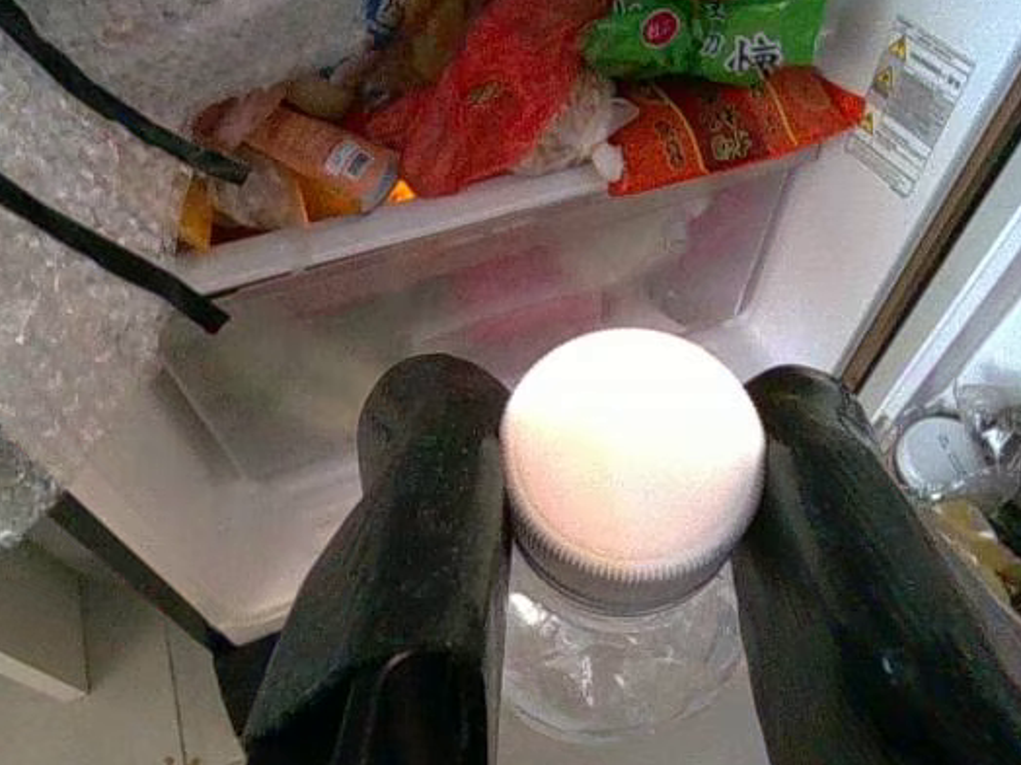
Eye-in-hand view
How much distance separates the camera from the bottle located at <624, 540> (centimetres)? 7.7 cm
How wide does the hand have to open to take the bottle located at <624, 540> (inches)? 0.9 in
